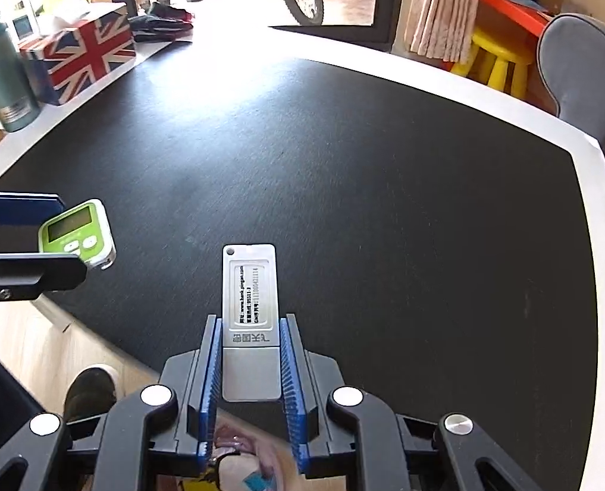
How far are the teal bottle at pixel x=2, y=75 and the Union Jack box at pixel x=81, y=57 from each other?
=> Approximately 11.9 centimeters
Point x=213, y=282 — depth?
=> Approximately 25.6 centimeters
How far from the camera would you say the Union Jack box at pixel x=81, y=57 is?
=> Approximately 39.0 centimeters
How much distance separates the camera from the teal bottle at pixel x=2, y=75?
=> Approximately 30.7 centimeters
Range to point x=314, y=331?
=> Approximately 23.9 centimeters
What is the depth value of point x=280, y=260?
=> Approximately 27.2 centimeters
